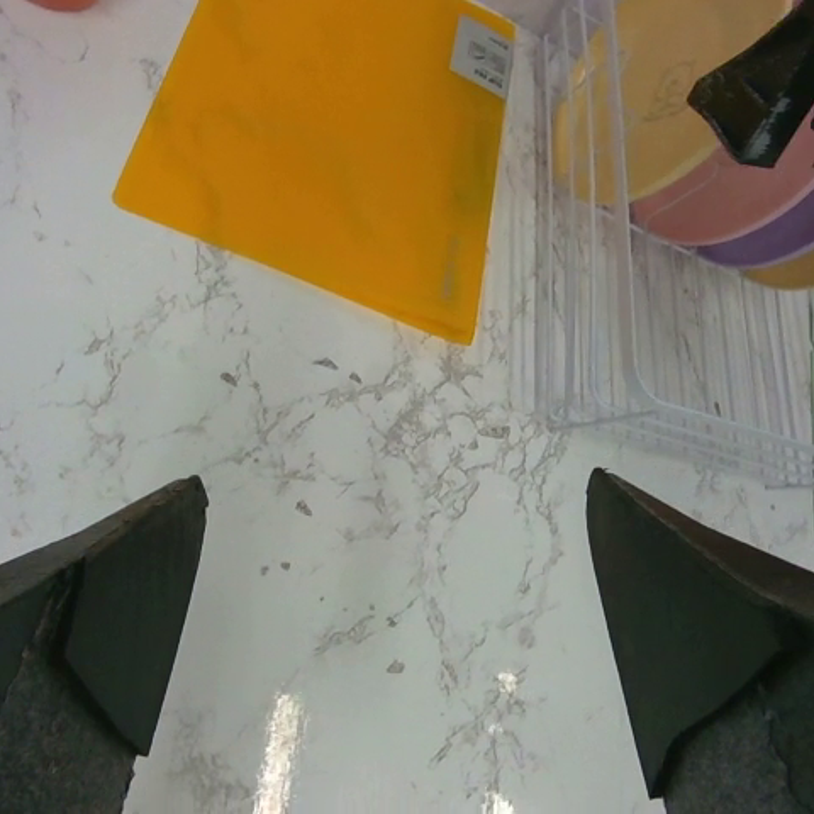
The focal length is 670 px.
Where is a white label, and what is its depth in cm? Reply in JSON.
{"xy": [482, 51], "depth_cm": 54.3}
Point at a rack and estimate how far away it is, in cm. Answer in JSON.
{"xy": [648, 343], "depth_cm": 55.7}
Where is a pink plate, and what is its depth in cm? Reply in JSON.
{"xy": [723, 199], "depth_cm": 51.9}
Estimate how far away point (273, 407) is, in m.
0.389
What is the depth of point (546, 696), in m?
0.414
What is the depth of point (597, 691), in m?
0.432
